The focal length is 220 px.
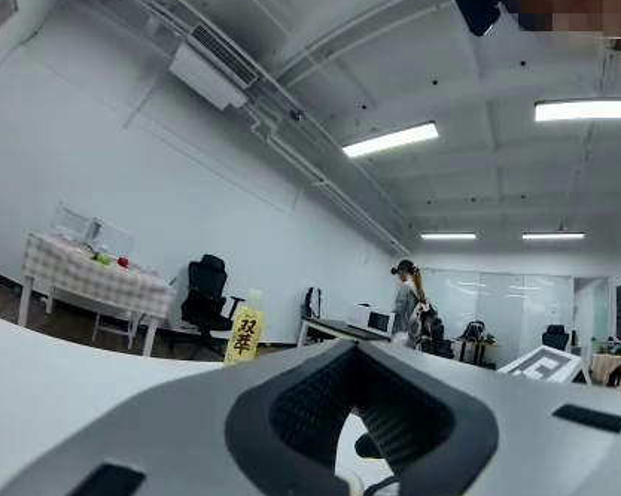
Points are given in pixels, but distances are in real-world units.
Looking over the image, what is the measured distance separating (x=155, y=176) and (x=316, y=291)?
3124 millimetres

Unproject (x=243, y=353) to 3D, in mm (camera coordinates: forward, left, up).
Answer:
(451, 144, -219)

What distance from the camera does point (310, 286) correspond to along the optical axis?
4.172m

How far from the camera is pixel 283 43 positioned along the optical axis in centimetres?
205.5

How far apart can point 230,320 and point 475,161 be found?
14.306 ft

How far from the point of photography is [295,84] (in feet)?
9.121

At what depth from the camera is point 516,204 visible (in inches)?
137.93

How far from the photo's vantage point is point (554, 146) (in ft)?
6.356

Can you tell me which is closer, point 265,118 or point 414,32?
point 414,32

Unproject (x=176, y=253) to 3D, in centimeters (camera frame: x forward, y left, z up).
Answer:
(267.7, 166.4, -8.5)

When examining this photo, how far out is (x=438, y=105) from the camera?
7.455 ft

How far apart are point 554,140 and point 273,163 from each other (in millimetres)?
4413

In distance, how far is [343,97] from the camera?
9.167 feet

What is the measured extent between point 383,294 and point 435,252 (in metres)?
1.873

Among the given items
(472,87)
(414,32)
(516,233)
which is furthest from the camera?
(516,233)

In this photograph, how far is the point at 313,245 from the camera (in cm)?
417.0

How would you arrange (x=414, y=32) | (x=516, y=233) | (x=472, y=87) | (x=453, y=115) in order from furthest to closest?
(x=516, y=233) → (x=453, y=115) → (x=472, y=87) → (x=414, y=32)

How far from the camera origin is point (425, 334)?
2100mm

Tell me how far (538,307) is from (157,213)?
6998mm

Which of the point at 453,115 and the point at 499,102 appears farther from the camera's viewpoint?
the point at 453,115

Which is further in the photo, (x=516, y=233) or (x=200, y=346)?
(x=516, y=233)

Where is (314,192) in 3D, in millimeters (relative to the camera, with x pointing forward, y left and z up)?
(4157, -68, 1036)

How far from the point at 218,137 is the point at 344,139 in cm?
209.9
